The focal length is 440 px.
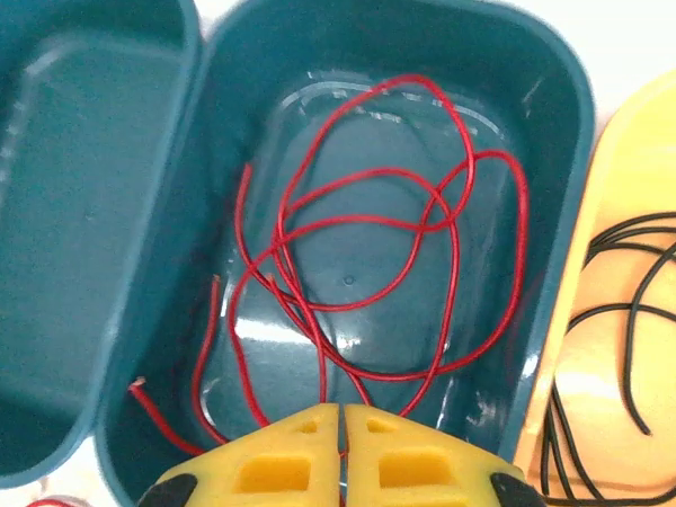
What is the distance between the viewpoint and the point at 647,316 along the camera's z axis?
0.213 metres

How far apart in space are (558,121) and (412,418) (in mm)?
153

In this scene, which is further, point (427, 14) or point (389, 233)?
point (389, 233)

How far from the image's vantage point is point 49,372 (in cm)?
25.2

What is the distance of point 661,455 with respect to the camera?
0.675 ft

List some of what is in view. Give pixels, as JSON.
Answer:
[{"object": "black cable", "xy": [626, 359]}, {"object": "red cable", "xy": [367, 267]}]

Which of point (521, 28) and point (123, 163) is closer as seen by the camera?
point (521, 28)

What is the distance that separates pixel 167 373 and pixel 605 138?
0.220 m

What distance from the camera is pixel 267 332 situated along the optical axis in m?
0.238

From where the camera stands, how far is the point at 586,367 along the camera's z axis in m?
0.215

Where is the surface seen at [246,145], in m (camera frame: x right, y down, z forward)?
(-0.049, -0.057, 0.236)

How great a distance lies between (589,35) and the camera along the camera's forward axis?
23.6 centimetres

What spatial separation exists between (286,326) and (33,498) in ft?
0.593

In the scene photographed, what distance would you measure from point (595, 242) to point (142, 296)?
21.5 cm

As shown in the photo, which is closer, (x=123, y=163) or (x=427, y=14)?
(x=427, y=14)

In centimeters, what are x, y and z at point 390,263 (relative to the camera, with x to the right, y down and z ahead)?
(2.7, 0.5, 23.3)

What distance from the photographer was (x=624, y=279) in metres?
0.217

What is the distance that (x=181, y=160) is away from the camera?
0.628ft
